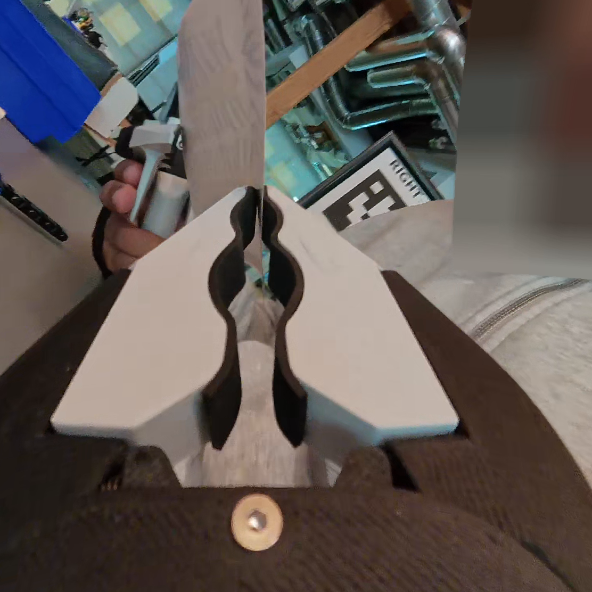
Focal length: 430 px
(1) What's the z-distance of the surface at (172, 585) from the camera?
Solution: 2.0 inches
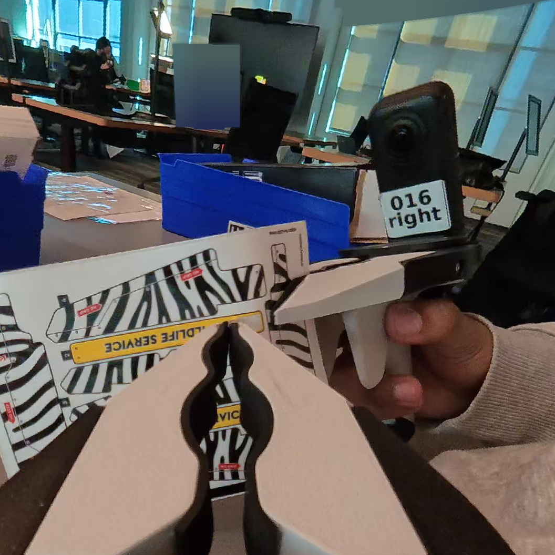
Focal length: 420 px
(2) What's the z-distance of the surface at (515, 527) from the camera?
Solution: 6.7 inches
